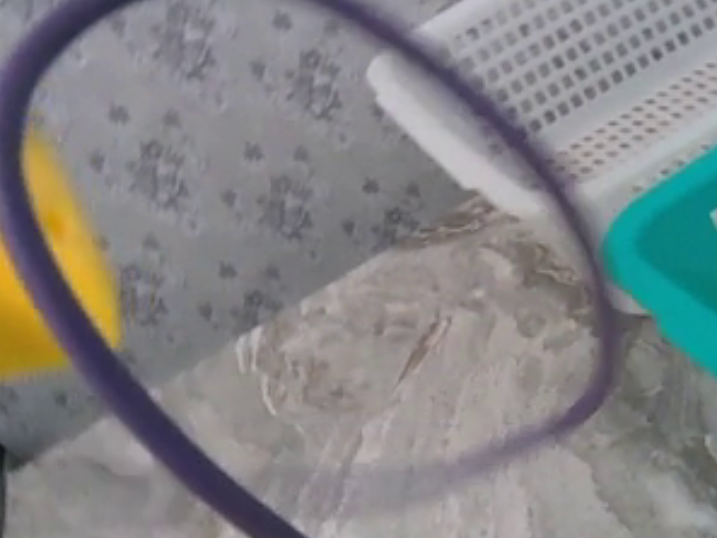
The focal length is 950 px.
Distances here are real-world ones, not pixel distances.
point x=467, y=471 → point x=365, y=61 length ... 12.2 inches.
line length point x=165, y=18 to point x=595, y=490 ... 15.0 inches.
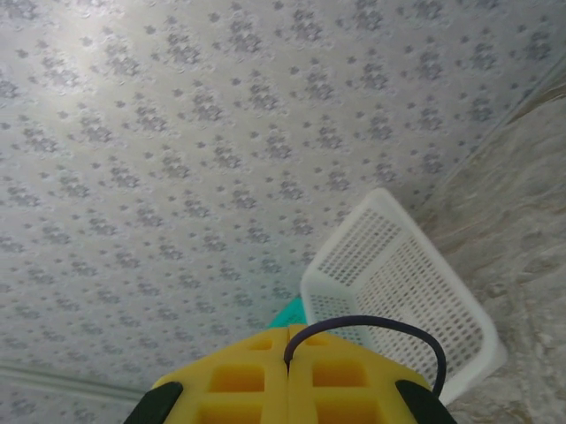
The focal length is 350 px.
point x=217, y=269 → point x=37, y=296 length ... 14.5 inches.
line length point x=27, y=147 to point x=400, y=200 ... 25.1 inches.
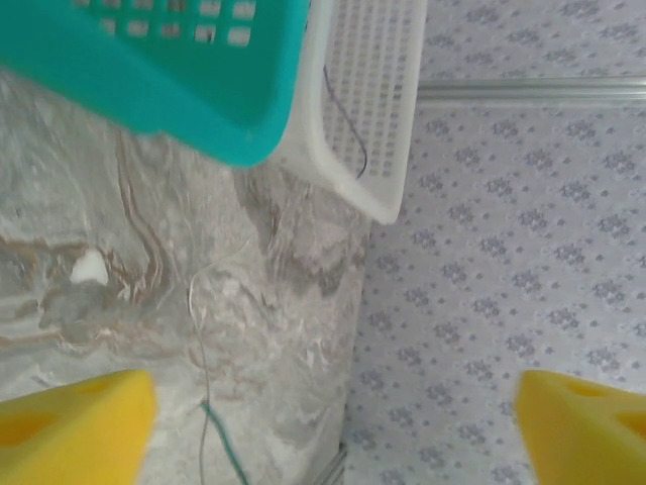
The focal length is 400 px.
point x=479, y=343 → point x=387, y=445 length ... 10.4 inches.
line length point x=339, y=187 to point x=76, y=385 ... 6.7 inches.
